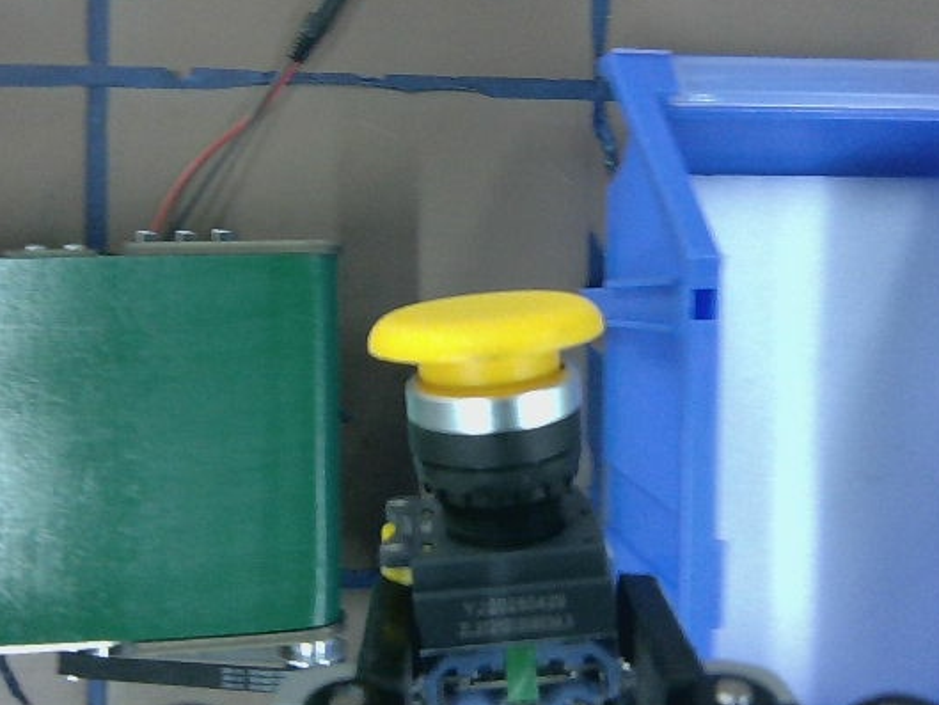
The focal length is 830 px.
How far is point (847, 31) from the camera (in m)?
0.41
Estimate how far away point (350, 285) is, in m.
0.39
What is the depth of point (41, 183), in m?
0.37
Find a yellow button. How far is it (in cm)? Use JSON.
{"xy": [483, 341], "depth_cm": 13.0}
